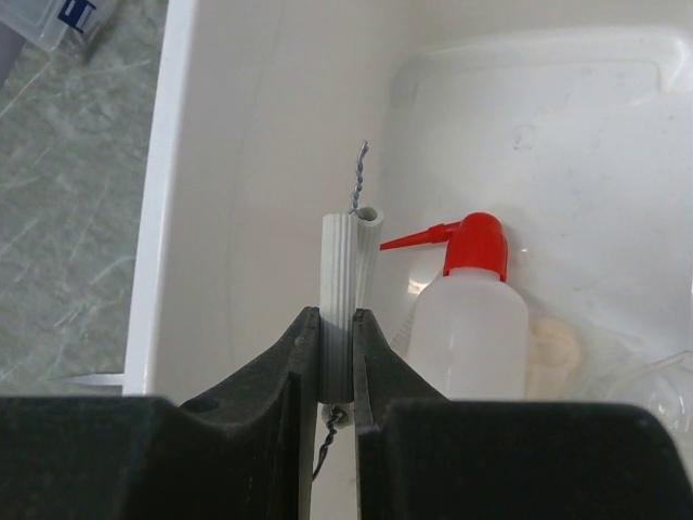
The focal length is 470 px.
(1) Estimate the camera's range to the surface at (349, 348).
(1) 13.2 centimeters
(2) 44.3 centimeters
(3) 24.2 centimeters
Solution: 1
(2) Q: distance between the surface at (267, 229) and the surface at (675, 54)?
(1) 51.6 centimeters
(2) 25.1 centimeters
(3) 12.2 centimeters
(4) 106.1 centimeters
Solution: 2
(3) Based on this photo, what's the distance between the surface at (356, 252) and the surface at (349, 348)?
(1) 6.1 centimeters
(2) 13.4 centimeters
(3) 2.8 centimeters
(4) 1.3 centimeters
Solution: 3
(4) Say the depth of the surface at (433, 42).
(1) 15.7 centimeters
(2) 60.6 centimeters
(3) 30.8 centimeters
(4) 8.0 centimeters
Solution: 3
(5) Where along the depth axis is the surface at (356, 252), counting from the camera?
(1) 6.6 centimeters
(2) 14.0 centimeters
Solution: 2
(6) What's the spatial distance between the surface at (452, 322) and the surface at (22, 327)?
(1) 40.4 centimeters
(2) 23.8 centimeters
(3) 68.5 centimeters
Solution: 1
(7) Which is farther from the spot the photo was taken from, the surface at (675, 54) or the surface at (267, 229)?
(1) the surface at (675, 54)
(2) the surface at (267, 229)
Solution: 1
